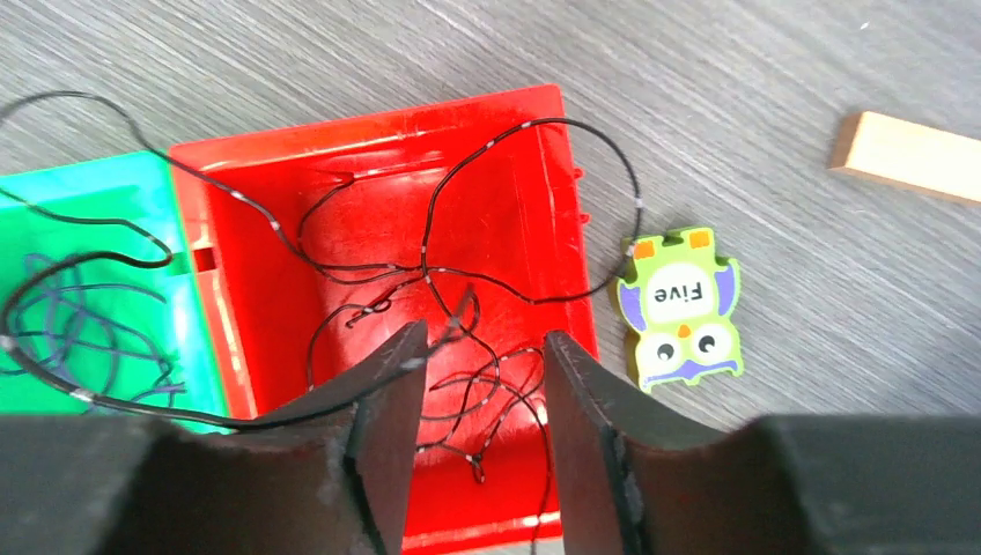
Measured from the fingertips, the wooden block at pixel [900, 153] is 21.1cm away.
